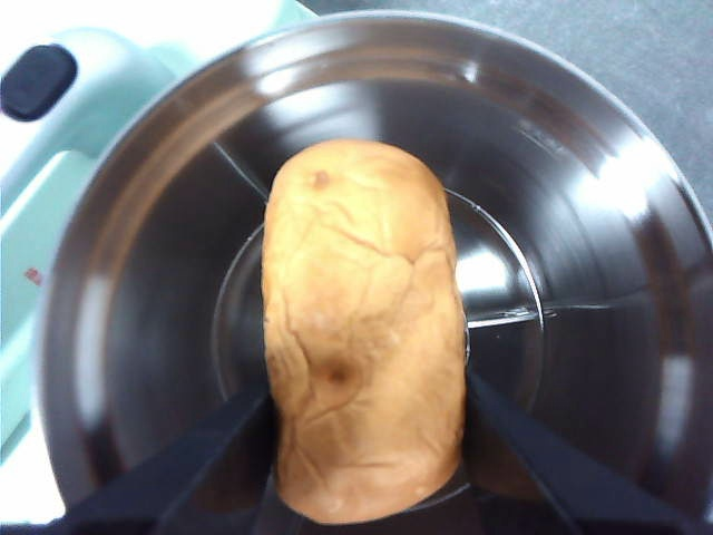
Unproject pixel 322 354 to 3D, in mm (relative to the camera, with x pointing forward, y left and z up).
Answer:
(105, 9, -19)

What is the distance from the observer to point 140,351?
5.33 inches

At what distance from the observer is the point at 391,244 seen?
110 millimetres

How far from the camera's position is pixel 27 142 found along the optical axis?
13.2 cm

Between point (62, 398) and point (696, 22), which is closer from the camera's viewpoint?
point (62, 398)

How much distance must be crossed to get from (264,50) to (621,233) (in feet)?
0.320

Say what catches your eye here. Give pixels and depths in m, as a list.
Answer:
- small mint-green steamer pot [603, 280]: 0.137 m
- potato [357, 334]: 0.105 m

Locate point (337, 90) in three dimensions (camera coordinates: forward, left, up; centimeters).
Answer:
(13.0, 0.7, 4.5)

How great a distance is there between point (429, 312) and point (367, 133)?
0.057m

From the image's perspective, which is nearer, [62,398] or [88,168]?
[62,398]

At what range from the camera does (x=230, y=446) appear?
8.8 cm

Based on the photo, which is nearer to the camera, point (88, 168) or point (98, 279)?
point (98, 279)

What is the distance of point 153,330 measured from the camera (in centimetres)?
13.9

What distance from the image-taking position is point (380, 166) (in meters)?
0.118

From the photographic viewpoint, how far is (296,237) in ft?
0.366

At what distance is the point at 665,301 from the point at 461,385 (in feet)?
0.185

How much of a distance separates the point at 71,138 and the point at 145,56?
3.3 cm

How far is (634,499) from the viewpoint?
0.229 feet
